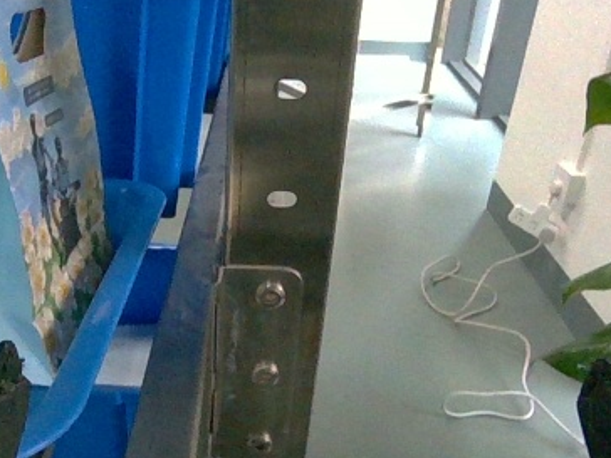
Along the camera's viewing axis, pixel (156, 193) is 40 cm out.
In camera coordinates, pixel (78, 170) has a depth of 32 cm.
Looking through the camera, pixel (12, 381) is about 9 cm away.
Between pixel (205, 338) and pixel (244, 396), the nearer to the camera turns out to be pixel (205, 338).
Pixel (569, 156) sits 160 cm from the camera.
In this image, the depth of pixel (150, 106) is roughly 41 cm.
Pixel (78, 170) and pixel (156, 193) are 9 cm apart.
